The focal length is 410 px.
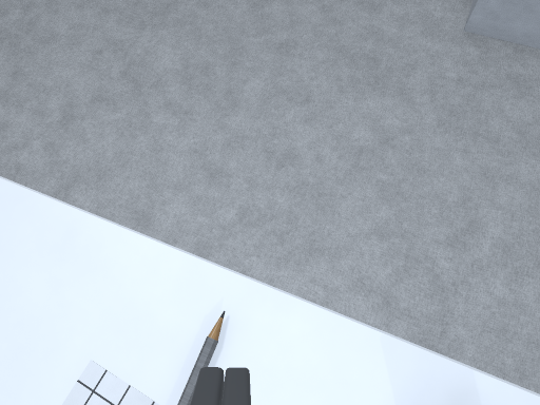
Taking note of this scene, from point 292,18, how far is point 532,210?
0.873 metres

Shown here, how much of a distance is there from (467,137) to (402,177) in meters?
0.214

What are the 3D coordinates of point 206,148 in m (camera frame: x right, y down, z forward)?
(-0.177, -0.151, 1.127)

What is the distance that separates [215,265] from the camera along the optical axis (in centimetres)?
35.5

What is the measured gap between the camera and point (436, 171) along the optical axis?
1.048m

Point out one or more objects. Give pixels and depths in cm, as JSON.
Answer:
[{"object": "pencil", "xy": [201, 361], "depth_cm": 31.6}]

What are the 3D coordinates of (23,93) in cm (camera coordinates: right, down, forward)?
(-75.7, -33.6, 125.0)

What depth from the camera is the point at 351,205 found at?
103.1 cm

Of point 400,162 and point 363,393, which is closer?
point 363,393

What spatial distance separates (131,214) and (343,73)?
71.8 centimetres

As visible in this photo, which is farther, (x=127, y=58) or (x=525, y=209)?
(x=127, y=58)

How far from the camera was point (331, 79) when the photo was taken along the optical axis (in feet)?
3.873

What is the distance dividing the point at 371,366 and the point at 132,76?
117.1 centimetres

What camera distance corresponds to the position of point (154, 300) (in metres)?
0.347

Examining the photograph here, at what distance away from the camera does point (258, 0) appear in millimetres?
1319

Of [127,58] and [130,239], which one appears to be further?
[127,58]

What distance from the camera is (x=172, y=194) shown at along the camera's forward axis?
1.082 m

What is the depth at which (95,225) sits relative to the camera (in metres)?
0.378
